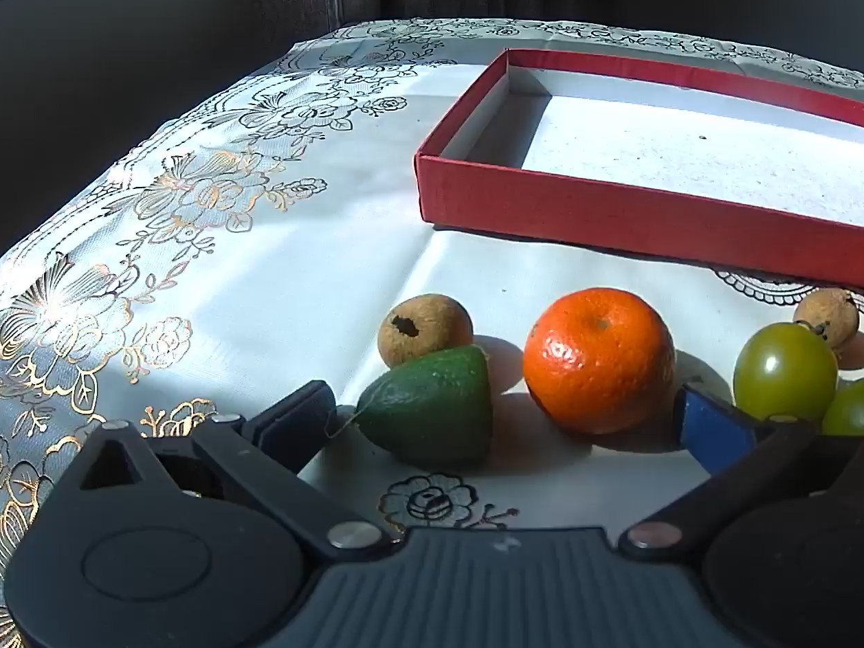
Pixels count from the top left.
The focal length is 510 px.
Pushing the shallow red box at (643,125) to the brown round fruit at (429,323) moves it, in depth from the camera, closer
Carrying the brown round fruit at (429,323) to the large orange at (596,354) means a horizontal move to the right in the frame.
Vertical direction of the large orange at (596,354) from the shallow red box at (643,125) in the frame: down
